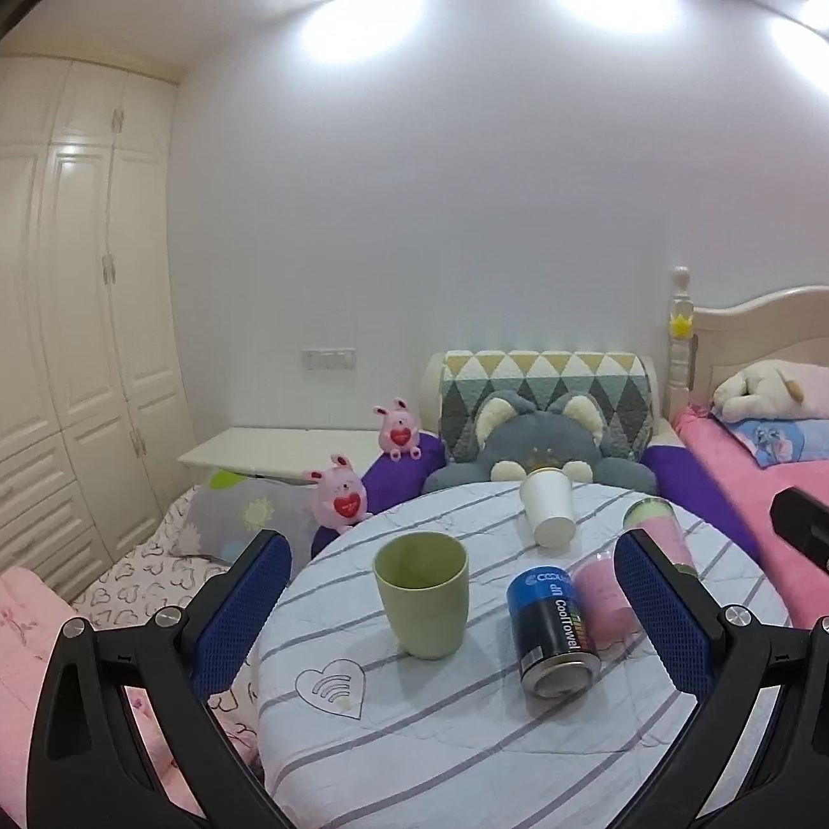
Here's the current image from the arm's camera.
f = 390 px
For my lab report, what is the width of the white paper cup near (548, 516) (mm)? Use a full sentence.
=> The breadth of the white paper cup near (548, 516) is about 61 mm.
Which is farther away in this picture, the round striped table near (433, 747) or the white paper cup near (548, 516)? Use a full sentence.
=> Between the round striped table near (433, 747) and the white paper cup near (548, 516), the greater distance from the camera belongs to the white paper cup.
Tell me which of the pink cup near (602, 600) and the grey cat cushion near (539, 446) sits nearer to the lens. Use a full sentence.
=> Between the grey cat cushion near (539, 446) and the pink cup near (602, 600), the nearer to the camera turns out to be the pink cup.
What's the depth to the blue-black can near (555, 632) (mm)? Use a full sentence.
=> Measured from the camera, the blue-black can near (555, 632) is 266 mm away.
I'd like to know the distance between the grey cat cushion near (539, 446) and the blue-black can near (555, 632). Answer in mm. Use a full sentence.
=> Going straight from the grey cat cushion near (539, 446) to the blue-black can near (555, 632) covers 794 mm.
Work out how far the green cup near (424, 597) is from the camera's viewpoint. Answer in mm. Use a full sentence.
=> Along the camera's viewing axis, the green cup near (424, 597) is 275 mm out.
